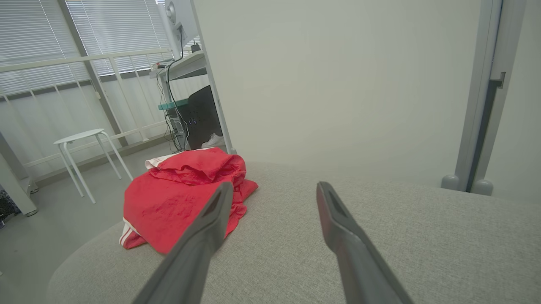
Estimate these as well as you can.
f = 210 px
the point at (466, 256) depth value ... 0.199 m.
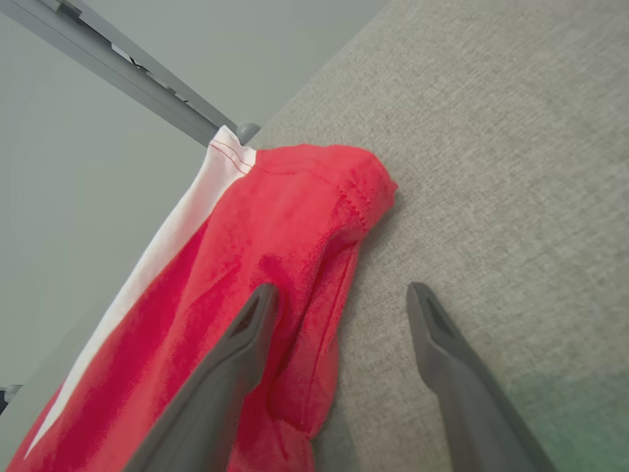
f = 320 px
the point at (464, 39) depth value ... 0.138 m.
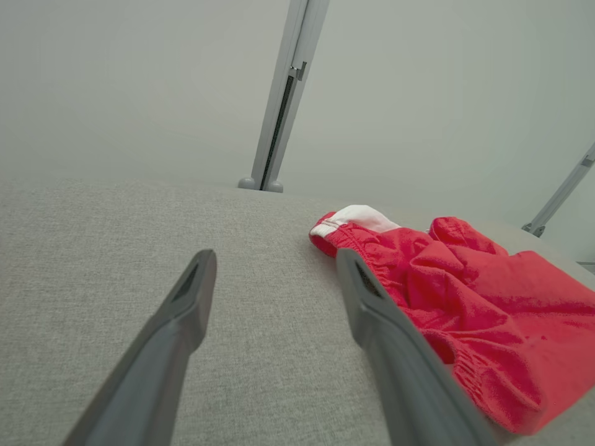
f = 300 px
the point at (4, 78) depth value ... 0.478 m.
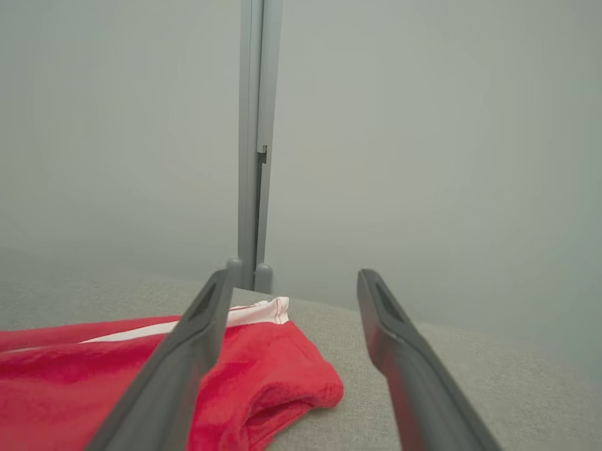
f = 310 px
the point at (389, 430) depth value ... 0.226 m.
